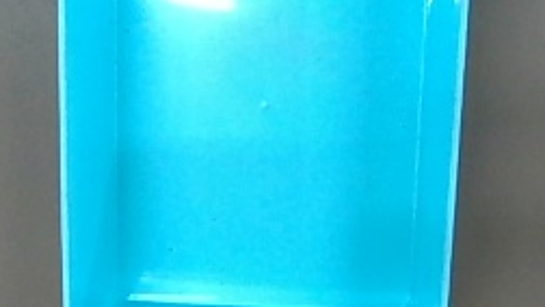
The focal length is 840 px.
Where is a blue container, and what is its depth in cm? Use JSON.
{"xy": [264, 1], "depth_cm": 59.2}
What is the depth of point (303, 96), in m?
0.603
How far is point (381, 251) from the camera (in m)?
0.623
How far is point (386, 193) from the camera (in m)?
0.615
